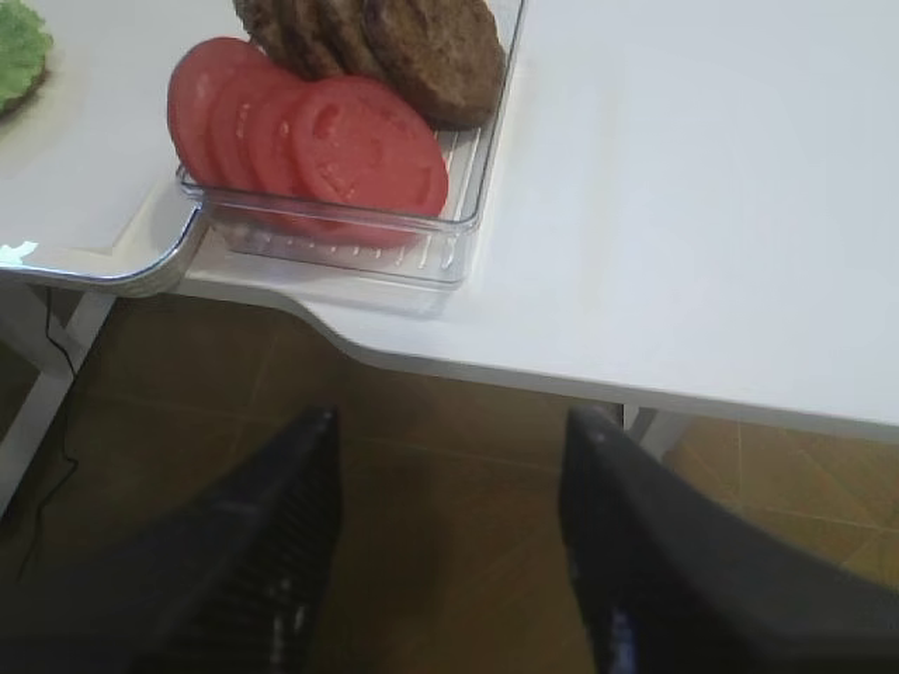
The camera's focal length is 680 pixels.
> From the wrist camera, does the lettuce leaf show up left or right of the gripper?
Hmm, left.
> In the wrist image, what vertical offset does the lettuce leaf have from the end effector's pointing axis in cm?
6.6 centimeters up in the tool frame.
